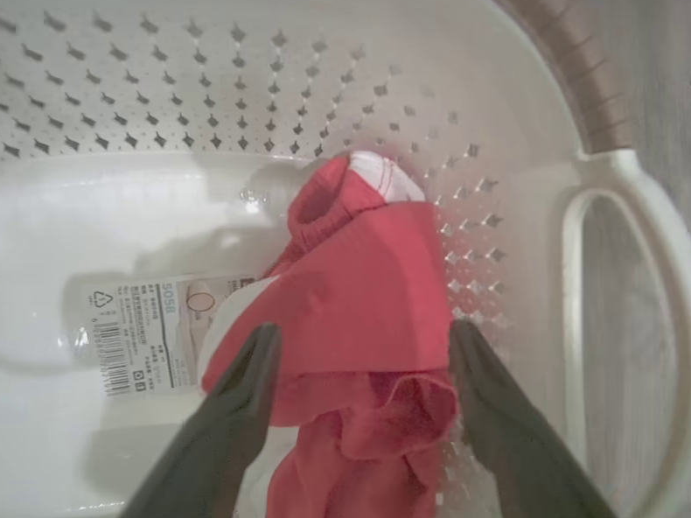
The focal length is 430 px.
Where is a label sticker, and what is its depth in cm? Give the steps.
Position in the image: (148, 313)
Edges: (168, 278), (178, 390)
Size in pixels = √((178 - 168)² + (390 - 278)²) = 112 px
Actual size ≈ 6.3 cm
Depth = focal length · actual size / size in pixels = 430 · 6.3 / 112 = 24.2 cm
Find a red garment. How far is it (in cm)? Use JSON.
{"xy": [354, 300], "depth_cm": 16.6}
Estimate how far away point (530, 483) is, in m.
0.07
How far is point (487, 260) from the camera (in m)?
0.16
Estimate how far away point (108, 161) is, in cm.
20.8
